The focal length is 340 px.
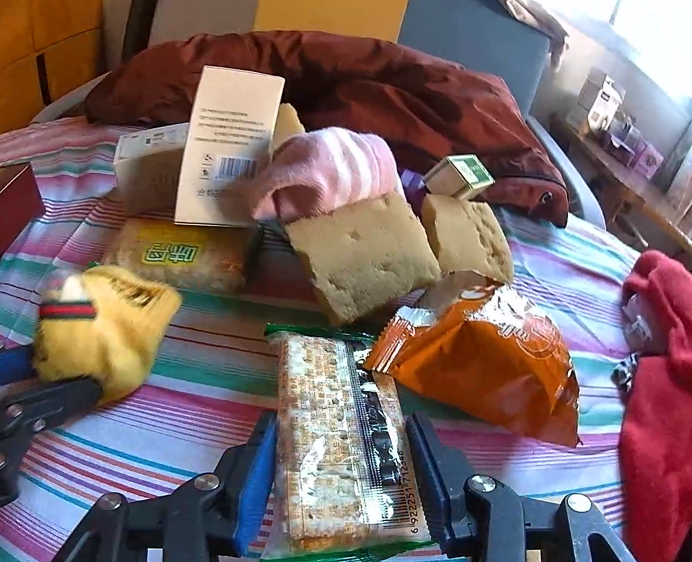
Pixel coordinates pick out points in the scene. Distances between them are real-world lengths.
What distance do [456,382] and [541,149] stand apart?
0.347 meters

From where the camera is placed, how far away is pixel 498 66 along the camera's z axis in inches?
26.32

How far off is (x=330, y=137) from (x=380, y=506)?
0.171m

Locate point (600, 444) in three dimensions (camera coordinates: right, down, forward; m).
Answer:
(0.178, 0.104, 0.161)

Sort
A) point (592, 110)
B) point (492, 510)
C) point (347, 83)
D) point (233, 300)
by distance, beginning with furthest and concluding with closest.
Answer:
point (592, 110), point (347, 83), point (233, 300), point (492, 510)

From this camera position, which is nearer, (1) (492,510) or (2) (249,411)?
(1) (492,510)

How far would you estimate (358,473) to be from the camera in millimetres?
91

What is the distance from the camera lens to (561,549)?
4.6 centimetres

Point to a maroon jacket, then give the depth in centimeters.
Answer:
(344, 83), 31.7 centimeters

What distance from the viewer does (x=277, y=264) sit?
0.686 ft

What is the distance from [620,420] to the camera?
0.177 meters

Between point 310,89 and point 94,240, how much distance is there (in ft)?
0.886

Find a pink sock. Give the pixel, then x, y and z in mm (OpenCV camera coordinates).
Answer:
(334, 171), at (-6, -57, 167)

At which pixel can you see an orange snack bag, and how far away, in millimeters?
(486, 361), 132 millimeters

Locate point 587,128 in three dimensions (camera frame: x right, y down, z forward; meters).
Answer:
(0.750, -0.517, 0.775)

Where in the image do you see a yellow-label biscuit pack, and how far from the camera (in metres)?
[180,258], 0.175 metres

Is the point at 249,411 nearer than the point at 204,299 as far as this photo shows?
Yes

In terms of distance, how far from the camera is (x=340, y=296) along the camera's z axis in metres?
0.156

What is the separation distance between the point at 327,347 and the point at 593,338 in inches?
9.41

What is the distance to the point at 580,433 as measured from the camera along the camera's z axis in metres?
0.166

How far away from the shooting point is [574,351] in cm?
21.3
